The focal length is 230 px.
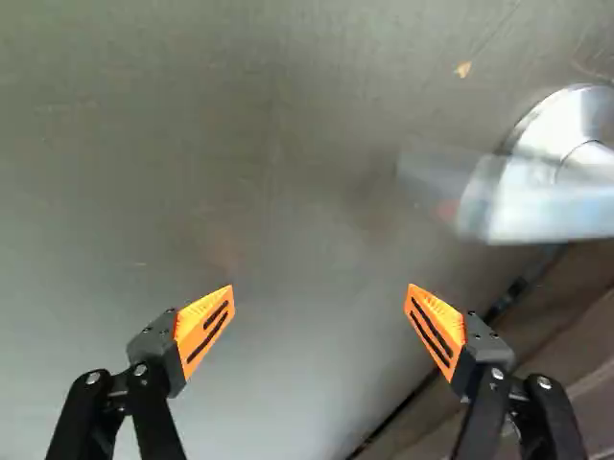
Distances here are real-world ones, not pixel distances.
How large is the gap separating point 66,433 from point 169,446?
0.040 meters

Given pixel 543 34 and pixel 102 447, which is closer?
pixel 102 447

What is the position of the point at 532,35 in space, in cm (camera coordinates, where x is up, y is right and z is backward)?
(14.4, 15.3, -15.2)

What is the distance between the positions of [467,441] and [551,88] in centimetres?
24.4

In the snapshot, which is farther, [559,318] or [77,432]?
[559,318]

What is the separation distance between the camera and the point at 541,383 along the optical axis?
0.099 m

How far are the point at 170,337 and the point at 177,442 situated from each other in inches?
1.90

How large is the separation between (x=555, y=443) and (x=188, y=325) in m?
0.168

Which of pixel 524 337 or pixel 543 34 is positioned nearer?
pixel 543 34

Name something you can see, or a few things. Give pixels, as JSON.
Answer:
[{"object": "round plate", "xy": [554, 123]}]

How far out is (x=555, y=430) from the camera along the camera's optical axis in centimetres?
8.0

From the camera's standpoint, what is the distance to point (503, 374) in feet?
0.343

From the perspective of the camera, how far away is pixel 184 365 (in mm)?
123

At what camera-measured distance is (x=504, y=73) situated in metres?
0.160

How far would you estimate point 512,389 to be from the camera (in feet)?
0.331

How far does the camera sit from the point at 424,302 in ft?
0.502

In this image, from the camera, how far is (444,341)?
0.429 ft

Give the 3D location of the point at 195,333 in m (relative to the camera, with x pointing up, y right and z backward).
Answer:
(-0.055, -0.069, -0.132)
